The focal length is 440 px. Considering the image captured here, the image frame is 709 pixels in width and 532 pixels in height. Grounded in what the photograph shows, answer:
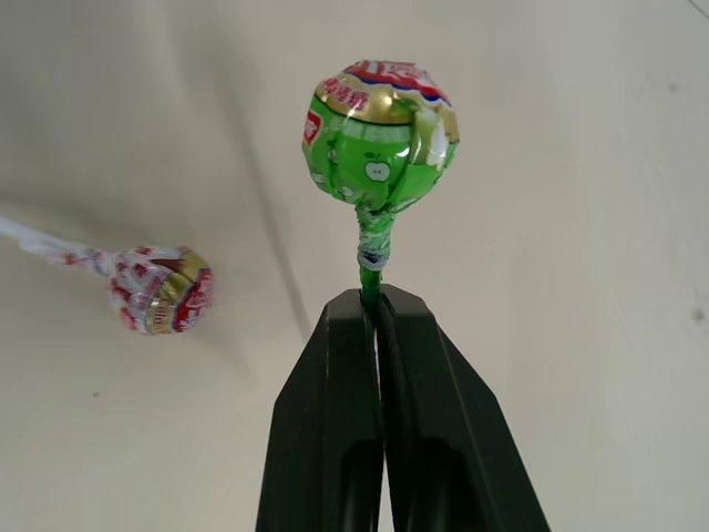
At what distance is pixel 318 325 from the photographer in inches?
3.17

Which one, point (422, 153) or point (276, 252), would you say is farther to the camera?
point (276, 252)

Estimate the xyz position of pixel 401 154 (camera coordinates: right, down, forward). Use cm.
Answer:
(0.9, -1.8, 7.2)

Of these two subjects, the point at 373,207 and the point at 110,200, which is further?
the point at 110,200

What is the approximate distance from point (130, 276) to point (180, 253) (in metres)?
0.01

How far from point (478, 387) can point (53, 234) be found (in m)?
0.12

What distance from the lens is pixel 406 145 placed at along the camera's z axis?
0.07 m

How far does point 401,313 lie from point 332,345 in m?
0.01

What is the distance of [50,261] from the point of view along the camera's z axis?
0.393 feet

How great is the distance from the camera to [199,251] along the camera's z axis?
0.424 feet

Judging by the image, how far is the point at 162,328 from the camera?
114mm

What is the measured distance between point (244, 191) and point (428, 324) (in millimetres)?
80

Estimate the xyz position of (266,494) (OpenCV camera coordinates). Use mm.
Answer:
(-11, 30, 57)

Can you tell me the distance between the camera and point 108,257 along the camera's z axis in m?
0.12

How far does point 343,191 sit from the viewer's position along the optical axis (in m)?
0.08

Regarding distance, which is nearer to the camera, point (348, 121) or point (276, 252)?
point (348, 121)

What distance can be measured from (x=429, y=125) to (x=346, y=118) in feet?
0.05

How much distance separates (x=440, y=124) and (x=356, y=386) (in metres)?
0.04

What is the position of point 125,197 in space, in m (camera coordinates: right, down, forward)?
(-0.064, -0.020, 0.126)

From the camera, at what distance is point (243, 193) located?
5.24 inches

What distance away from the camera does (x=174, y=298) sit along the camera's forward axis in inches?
4.45
